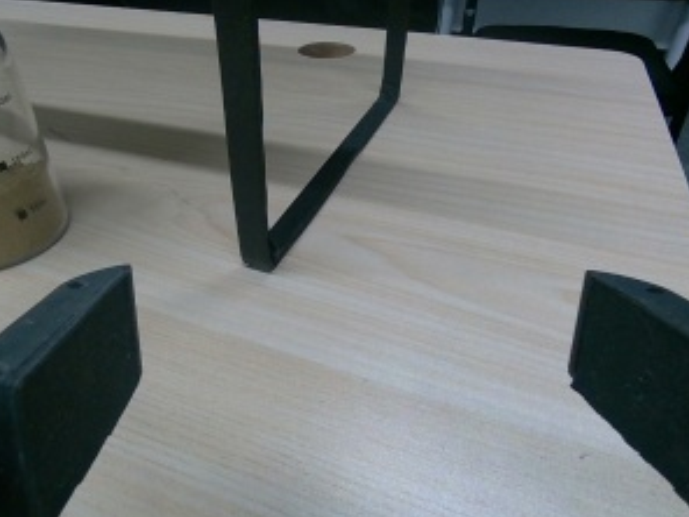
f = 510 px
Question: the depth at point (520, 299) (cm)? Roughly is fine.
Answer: 15 centimetres

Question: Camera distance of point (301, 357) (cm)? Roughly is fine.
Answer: 13 centimetres

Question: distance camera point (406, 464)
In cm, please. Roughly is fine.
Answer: 11 centimetres

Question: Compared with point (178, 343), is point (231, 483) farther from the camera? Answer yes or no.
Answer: no

